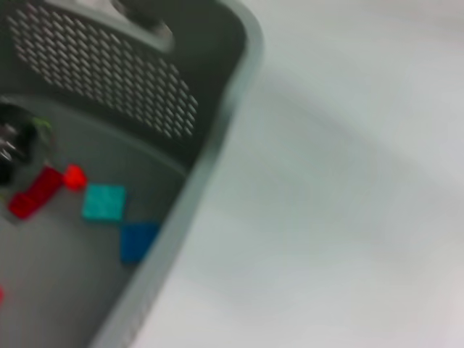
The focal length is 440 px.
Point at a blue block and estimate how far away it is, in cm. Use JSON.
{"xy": [104, 199], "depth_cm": 37.4}
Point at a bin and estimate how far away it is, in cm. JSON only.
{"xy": [138, 108], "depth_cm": 38.4}
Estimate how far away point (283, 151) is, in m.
0.444
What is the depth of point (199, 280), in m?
0.368
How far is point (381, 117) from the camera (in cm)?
48.6
